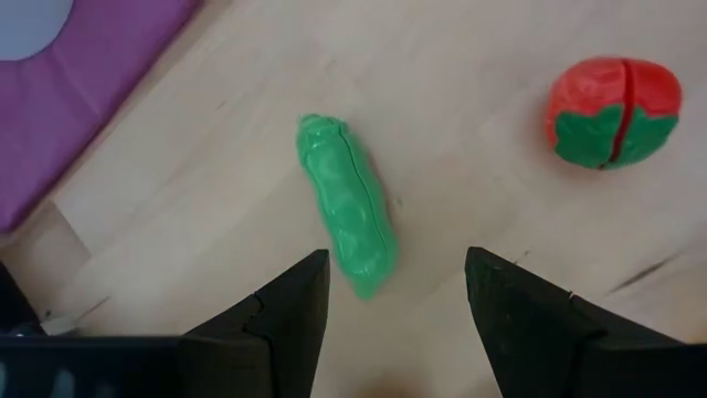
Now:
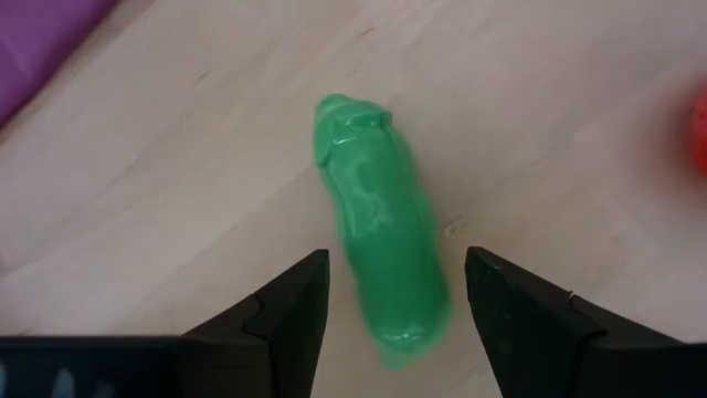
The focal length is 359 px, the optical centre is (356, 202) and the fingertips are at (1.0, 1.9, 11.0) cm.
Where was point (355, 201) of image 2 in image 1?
[327, 188]
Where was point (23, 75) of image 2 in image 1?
[96, 115]
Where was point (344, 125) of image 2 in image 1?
[315, 135]
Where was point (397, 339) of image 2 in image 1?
[361, 273]
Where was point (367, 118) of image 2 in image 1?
[330, 130]
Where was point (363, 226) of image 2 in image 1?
[334, 205]
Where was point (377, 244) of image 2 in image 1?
[344, 216]
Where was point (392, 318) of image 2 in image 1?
[356, 259]
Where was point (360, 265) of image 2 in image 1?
[334, 232]
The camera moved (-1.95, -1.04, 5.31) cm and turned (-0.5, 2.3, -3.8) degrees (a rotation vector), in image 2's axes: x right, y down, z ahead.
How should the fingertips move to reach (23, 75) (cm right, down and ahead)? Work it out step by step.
Match in image 1: (96, 115)
Lens distortion: small
Corrected for the turn = (96, 115) rotated by (0.5, -2.3, 3.8) degrees = (79, 91)
Disparity in x = 79 - 23 = 56 px
Pixels from centre = 79 - 356 = -277 px
Depth = (focal length * move right - pixels from centre * move ahead) / disparity = (359 * (-1.95) - (-277) * 5.31) / 56 = (-700.05 - (-1470.87)) / 56 = 770.82 / 56 = 13.8 cm
Right of the camera: about -13.0 cm
Down from the camera: about -4.9 cm
From the fingertips = (right, down, depth) - fingertips = (-13.0, -4.9, 13.8) - (1.0, 1.9, 11.0) = (-14.0, -6.8, 2.8) cm
If I closed now, would that point be between the fingertips? no
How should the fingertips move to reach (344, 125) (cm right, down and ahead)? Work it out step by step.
Match in image 1: (315, 135)
Lens distortion: small
Corrected for the turn = (315, 135) rotated by (0.5, -2.3, 3.8) degrees = (305, 128)
Disparity in x = 305 - 344 = -39 px
Pixels from centre = 305 - 356 = -51 px
Depth = (focal length * move right - pixels from centre * move ahead) / disparity = (359 * (-1.95) - (-51) * 5.31) / (-39) = (-700.05 - (-270.81)) / (-39) = -429.24 / (-39) = 11.0 cm
Right of the camera = (x - centre x) * depth / focal length = (344 - 356) * 11.0 / 359 = -0.4 cm
Down from the camera = (y - centre y) * depth / focal length = (125 - 202) * 11.0 / 359 = -2.4 cm
From the fingertips = (right, down, depth) - fingertips = (-0.4, -2.4, 11.0) - (1.0, 1.9, 11.0) = (-1.4, -4.3, 0.0) cm
If I closed now, would that point be between the fingertips? no
